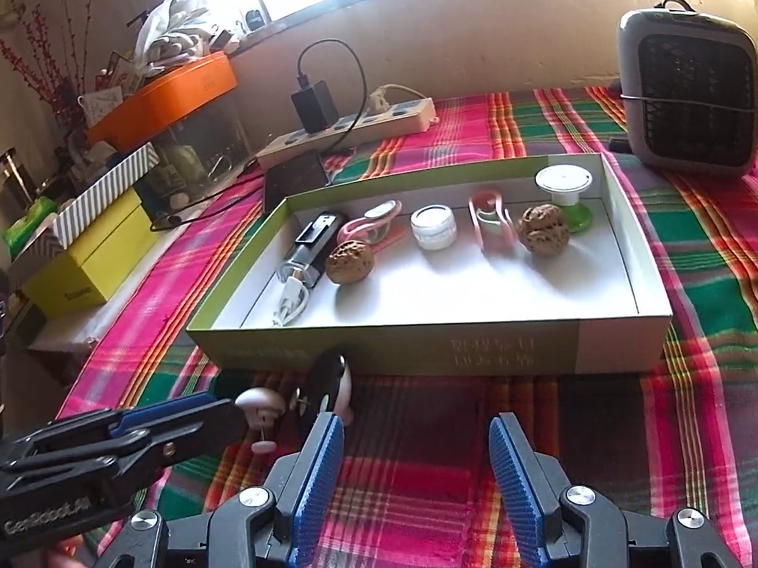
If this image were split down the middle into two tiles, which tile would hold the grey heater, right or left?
right
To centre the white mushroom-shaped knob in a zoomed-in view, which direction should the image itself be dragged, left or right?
right
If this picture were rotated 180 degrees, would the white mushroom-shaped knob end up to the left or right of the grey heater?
right
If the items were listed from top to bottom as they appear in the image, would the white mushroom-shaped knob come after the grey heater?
yes
